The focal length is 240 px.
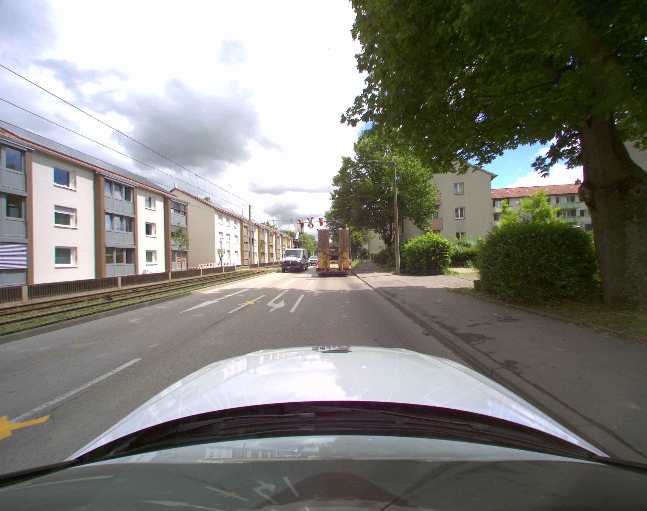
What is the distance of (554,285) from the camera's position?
5376mm

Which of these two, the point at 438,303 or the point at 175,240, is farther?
the point at 175,240

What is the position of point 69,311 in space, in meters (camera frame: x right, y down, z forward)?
(-8.24, 1.81, 7.70)

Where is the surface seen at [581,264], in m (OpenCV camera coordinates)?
(5.76, 0.23, 5.51)

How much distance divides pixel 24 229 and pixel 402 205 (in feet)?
84.5

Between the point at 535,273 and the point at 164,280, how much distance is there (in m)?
20.2

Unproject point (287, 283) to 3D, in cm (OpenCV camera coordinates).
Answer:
(-233, 165, 1383)

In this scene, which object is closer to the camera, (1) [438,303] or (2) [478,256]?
(1) [438,303]

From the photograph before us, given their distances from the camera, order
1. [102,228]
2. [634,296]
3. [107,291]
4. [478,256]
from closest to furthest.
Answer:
[634,296] → [478,256] → [107,291] → [102,228]

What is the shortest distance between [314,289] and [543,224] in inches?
325

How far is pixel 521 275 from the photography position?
5.87 metres

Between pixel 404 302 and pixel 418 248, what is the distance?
9.54m

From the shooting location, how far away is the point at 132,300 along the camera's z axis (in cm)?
997

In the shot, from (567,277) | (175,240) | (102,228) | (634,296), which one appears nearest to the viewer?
(634,296)

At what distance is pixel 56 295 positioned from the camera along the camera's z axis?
1069 centimetres

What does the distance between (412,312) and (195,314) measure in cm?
575

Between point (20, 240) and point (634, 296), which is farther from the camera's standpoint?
point (20, 240)

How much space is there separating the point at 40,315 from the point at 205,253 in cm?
2948

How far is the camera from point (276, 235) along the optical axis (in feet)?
217

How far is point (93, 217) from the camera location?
1793 cm

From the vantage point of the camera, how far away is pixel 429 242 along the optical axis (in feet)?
50.9

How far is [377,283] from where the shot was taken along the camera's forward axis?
12.5 meters

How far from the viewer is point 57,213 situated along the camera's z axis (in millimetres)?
15966
